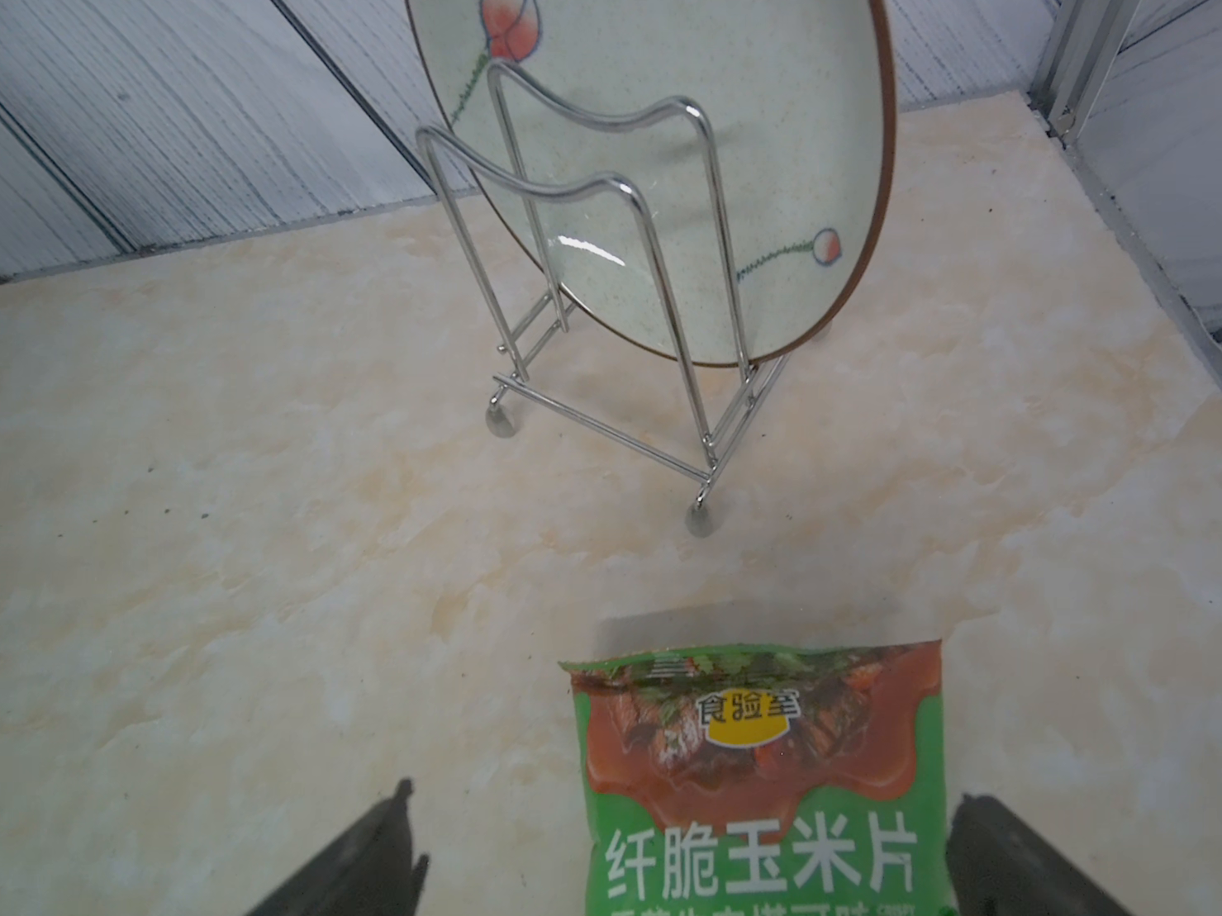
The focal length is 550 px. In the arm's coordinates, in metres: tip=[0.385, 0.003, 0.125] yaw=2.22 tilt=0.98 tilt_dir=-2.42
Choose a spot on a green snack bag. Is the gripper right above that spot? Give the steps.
Green snack bag: at (764, 820)
Going straight down, the gripper lands at: (719, 816)
Offset right in the image ≈ 0.012 m
Offset up in the image ≈ -0.001 m
Image right, in the arm's axes = (cos(yaw), sin(yaw)) = (cos(2.22), sin(2.22)) = (-0.605, 0.797)
Image up, in the arm's axes = (-sin(yaw), cos(yaw)) = (-0.797, -0.605)
Move = offset right × image right + offset up × image up = 0.012 × (-0.605, 0.797) + (-0.001) × (-0.797, -0.605) = (-0.006, 0.010) m
Target = tip + move = (0.385, 0.003) + (-0.006, 0.010) = (0.379, 0.013) m
Length of the move = √((-0.006)² + 0.010²) = 0.012 m
Lined up (within 0.02 m)? 0.012 < 0.02, so yes
